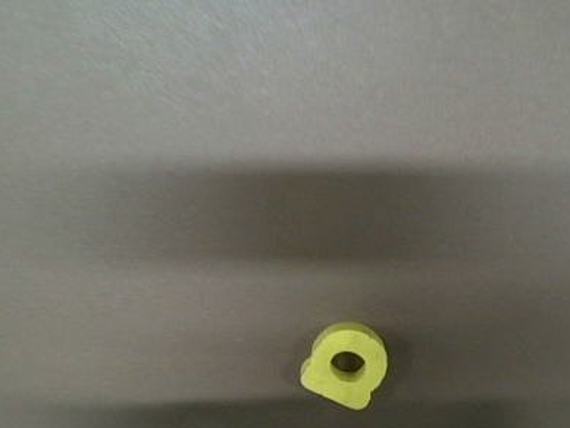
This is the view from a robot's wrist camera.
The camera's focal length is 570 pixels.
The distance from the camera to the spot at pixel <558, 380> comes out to 0.182 m.
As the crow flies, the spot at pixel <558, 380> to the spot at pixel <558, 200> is 0.062 m.
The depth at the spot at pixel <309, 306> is 0.179 m.
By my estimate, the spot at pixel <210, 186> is 0.173 m from the camera.
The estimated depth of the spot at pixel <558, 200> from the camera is 0.172 m.
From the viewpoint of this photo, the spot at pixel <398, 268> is 0.177 m away.
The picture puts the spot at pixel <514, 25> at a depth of 0.164 m.
